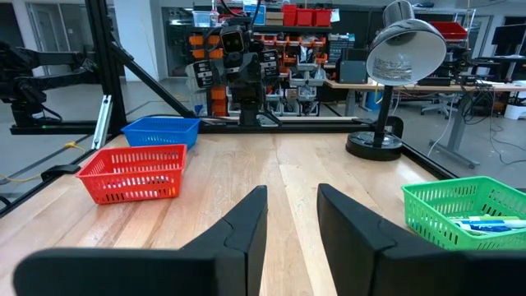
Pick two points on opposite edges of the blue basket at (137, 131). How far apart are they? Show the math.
Actual size ≈ 16.0 cm
Opposite edges: (121, 130), (196, 134)
Apparent size = √((196 − 121)² + (134 − 130)²) = 75 px
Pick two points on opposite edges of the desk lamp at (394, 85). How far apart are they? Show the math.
Actual size ≈ 28.7 cm
Opposite edges: (367, 159), (419, 20)
Apparent size = √((419 − 367)² + (159 − 20)²) = 148 px
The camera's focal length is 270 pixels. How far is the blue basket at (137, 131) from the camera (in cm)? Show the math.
Depth = focal length × actual size / apparent size = 270 × 16.0 / 75 = 57.6 cm
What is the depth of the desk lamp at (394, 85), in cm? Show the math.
Depth = focal length × actual size / apparent size = 270 × 28.7 / 148 = 52.4 cm
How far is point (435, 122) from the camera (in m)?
3.790
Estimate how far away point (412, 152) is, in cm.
60.2
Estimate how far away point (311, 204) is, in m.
0.426
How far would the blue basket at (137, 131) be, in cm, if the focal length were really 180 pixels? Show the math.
Depth = focal length × actual size / apparent size = 180 × 16.0 / 75 = 38.4 cm
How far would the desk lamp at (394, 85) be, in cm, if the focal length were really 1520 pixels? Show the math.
Depth = focal length × actual size / apparent size = 1520 × 28.7 / 148 = 294.8 cm
